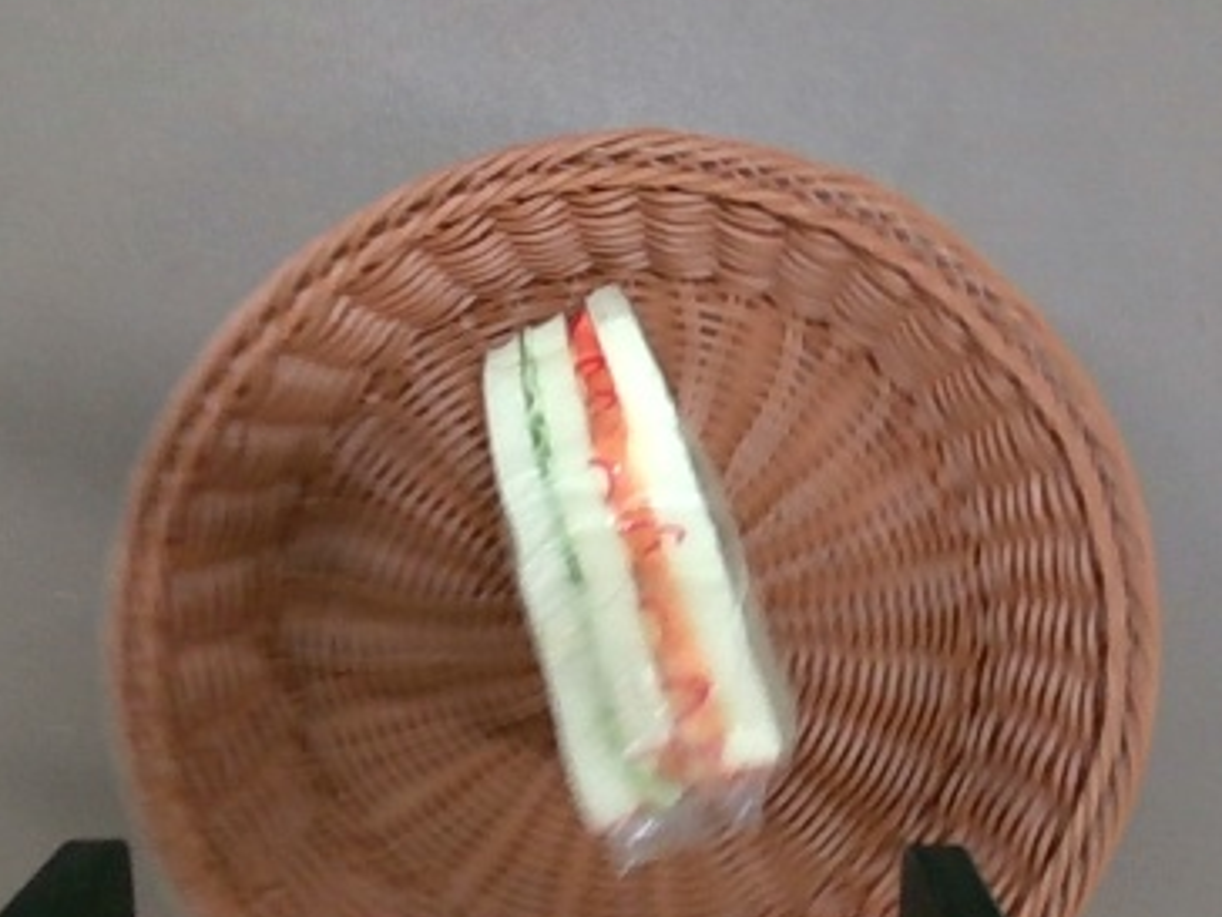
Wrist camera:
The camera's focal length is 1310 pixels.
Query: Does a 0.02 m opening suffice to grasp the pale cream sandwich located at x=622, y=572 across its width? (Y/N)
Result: N
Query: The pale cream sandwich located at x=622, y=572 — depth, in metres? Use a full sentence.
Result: The pale cream sandwich located at x=622, y=572 appears at a camera distance of 0.308 m.
